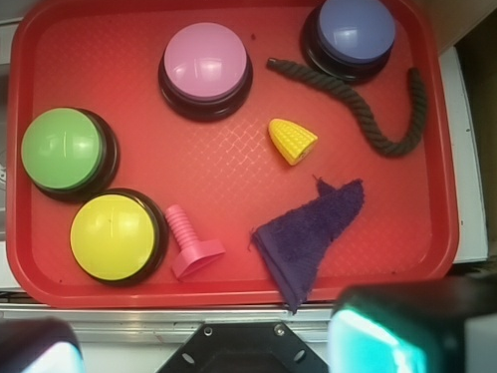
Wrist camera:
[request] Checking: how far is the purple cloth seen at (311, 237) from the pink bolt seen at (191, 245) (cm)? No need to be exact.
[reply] 10 cm.
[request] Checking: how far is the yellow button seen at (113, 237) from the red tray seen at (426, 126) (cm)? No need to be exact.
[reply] 30 cm.
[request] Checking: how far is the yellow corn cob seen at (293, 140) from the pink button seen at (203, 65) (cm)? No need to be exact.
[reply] 10 cm.
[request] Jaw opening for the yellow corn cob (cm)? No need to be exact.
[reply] 3 cm.
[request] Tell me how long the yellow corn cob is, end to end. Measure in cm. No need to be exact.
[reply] 4 cm.
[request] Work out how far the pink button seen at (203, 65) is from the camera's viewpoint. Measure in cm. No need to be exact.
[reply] 27 cm.
